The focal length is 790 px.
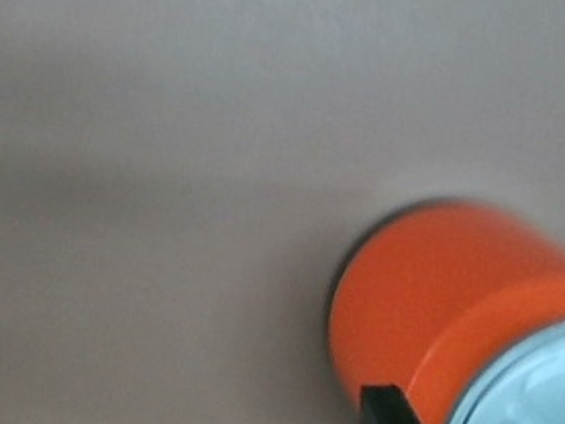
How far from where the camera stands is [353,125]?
0.58 m

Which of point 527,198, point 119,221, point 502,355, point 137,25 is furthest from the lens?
point 527,198

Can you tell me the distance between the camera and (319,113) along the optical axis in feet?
1.88

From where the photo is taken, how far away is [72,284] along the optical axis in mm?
576

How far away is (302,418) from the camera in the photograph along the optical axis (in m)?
0.63

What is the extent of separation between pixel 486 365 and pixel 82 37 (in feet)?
1.08

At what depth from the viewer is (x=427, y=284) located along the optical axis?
1.622 feet

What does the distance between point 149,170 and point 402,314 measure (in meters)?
0.20

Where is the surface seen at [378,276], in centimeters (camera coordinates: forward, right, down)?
(54.7, 6.2, 4.1)

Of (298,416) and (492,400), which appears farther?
(298,416)

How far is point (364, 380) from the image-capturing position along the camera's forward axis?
0.52 meters

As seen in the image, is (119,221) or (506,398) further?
(119,221)

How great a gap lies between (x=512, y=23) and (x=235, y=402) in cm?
34.7

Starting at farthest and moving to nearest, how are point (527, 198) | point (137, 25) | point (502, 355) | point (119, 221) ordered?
point (527, 198) > point (119, 221) > point (137, 25) > point (502, 355)

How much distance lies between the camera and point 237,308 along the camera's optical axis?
1.970 ft

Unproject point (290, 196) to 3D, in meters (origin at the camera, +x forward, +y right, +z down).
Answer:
(0.585, 0.005, -0.012)

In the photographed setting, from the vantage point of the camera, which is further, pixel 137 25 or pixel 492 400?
pixel 137 25

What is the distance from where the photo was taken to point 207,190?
1.882 feet

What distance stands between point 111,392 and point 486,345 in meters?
0.30

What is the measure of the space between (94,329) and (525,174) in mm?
338

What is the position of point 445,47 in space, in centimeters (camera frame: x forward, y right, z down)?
(57.5, 11.6, -11.8)

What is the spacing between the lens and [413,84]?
0.58 meters

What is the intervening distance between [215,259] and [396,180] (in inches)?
5.71
